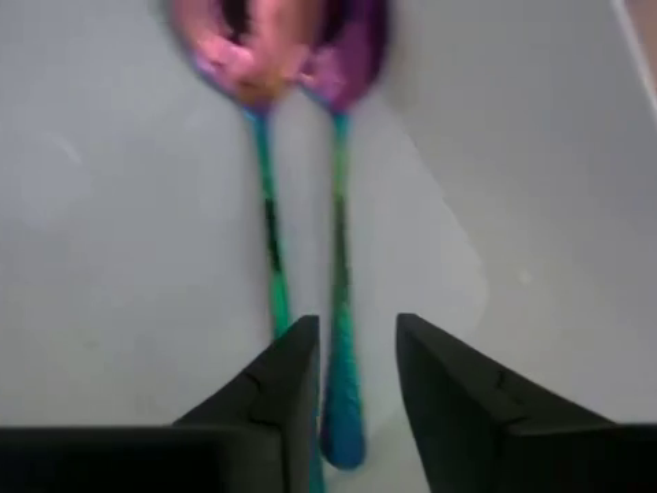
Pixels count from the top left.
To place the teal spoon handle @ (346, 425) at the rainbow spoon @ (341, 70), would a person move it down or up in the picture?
Up
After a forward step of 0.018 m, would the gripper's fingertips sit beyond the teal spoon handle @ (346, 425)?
No
